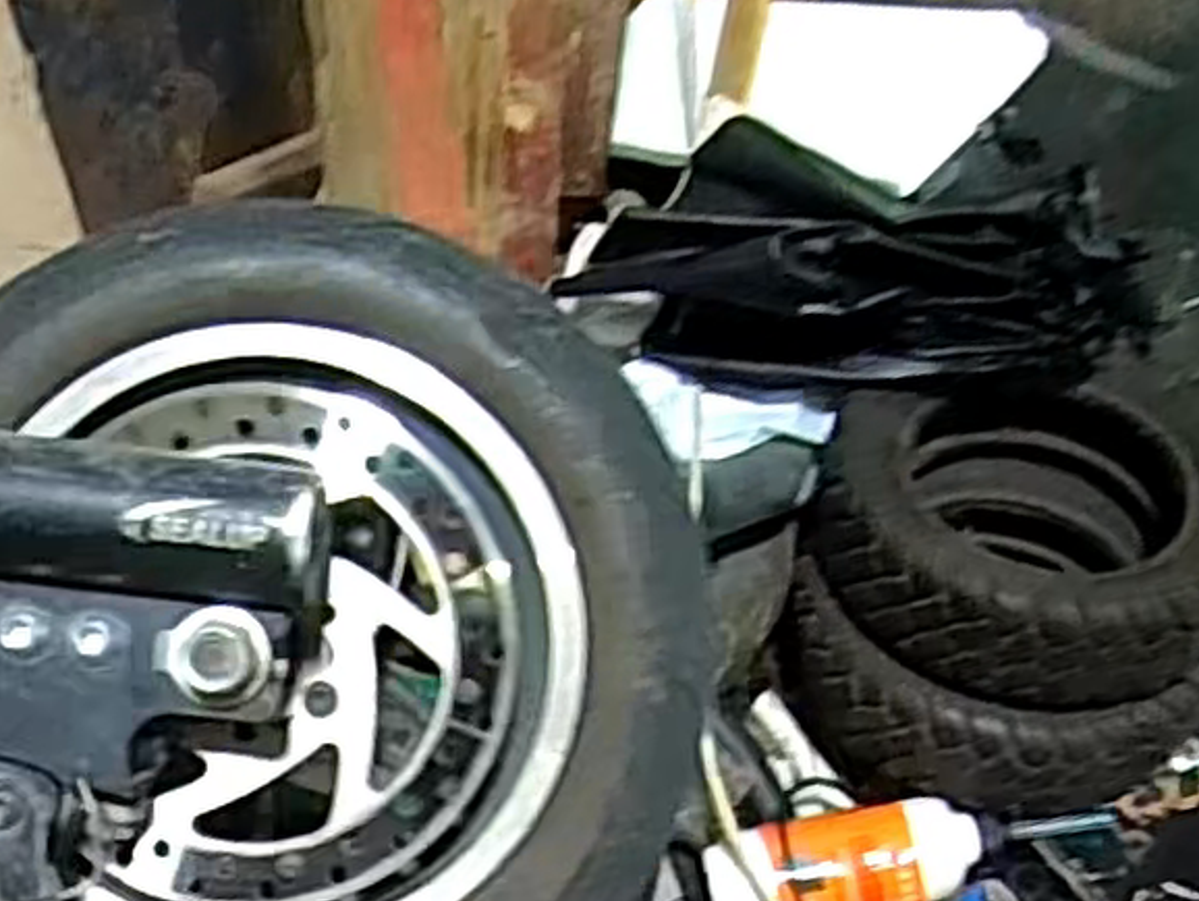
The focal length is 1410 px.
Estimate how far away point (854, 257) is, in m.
0.802
